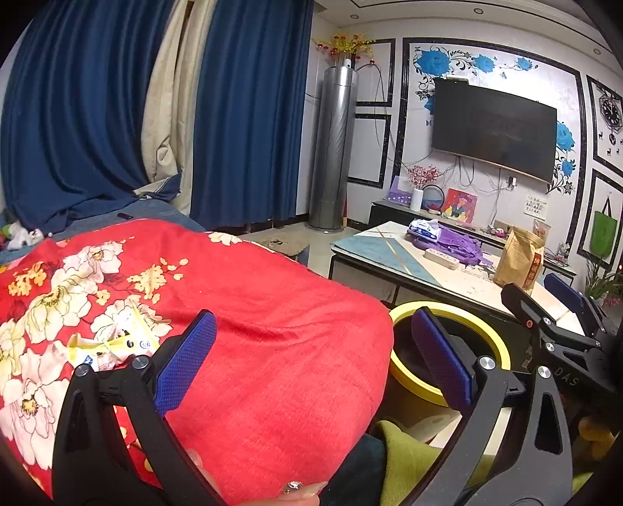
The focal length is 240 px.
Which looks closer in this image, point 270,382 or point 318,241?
point 270,382

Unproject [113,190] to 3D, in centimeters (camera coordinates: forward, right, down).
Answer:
(113.8, -129.1, -37.6)

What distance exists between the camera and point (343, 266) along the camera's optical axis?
0.965 m

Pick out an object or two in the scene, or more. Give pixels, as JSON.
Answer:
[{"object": "jewelled nail", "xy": [296, 486]}, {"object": "crumpled yellow-and-white wrapper", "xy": [111, 345]}]

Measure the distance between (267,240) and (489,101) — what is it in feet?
7.280

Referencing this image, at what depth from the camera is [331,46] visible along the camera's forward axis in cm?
203.8

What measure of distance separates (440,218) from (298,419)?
6.650 ft

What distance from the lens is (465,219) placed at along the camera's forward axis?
183.6 cm

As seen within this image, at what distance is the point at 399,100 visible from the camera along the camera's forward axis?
2.000 metres

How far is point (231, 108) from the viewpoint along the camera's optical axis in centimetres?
161.0

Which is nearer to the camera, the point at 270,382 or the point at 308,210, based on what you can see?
the point at 270,382

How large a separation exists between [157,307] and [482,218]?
2332mm

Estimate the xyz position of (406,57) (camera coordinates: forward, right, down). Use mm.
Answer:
(1776, 1002, -1998)

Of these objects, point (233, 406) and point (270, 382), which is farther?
point (270, 382)

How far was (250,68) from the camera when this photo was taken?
154.0cm

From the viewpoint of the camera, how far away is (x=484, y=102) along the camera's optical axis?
4.601ft

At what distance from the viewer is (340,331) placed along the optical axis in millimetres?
277

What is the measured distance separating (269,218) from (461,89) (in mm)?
2280
